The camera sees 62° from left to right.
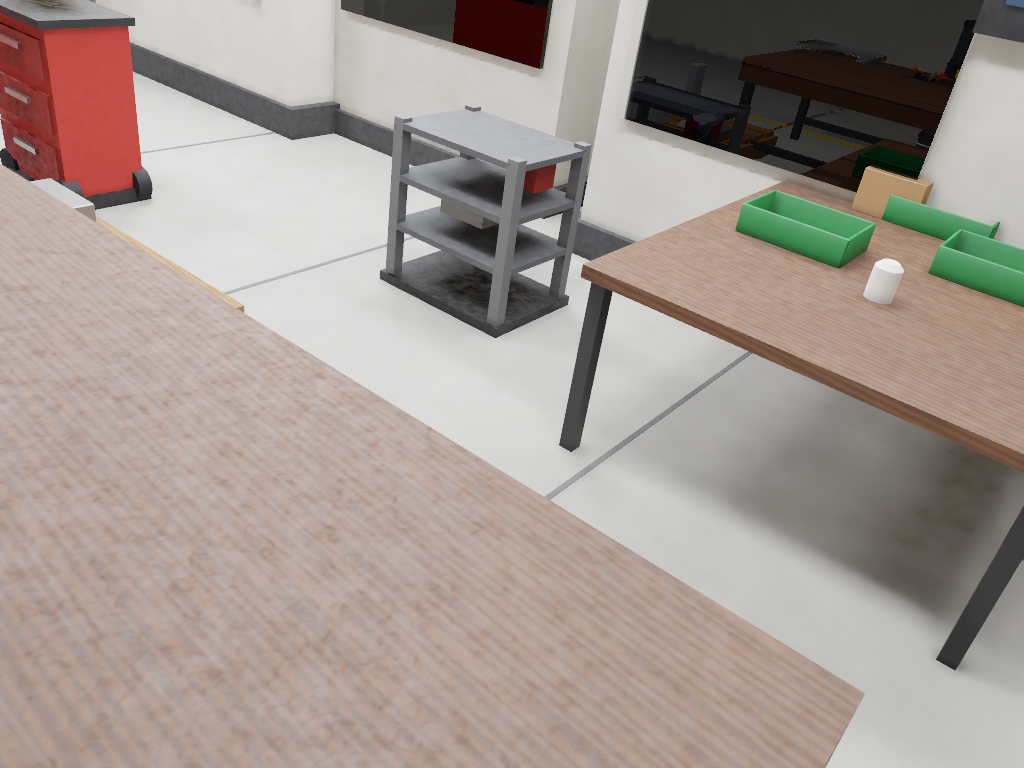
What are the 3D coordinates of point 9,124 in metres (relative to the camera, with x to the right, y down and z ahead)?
(-2.782, -1.437, 4.680)

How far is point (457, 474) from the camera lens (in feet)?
5.701

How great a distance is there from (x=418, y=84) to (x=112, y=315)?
4.243 m

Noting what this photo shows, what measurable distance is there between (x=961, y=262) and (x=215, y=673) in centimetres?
306.3

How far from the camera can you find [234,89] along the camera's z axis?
21.187 feet

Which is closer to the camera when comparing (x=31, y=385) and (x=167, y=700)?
(x=167, y=700)

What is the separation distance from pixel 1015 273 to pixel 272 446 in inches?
109.91

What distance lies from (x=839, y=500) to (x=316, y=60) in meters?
4.870

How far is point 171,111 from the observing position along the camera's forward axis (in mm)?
6437

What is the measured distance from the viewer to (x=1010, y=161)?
3548mm

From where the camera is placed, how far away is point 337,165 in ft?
19.297

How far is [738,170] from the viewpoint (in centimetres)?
430.9

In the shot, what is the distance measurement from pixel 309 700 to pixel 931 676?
6.933 ft

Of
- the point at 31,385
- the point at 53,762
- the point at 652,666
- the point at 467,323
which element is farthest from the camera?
the point at 467,323

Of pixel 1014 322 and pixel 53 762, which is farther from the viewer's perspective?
pixel 1014 322

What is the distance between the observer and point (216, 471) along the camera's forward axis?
5.400ft

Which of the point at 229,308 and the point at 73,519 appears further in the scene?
the point at 229,308

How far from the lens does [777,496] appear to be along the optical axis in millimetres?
3262

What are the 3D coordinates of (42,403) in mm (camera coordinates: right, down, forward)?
(-975, 41, 1756)

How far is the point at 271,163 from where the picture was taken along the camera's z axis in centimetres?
573.7

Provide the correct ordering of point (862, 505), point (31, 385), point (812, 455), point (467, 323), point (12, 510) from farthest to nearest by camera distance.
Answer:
point (467, 323)
point (812, 455)
point (862, 505)
point (31, 385)
point (12, 510)

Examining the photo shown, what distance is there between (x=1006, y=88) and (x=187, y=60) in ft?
19.275

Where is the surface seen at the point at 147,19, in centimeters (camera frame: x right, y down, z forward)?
(-299.9, -299.9, 695.5)
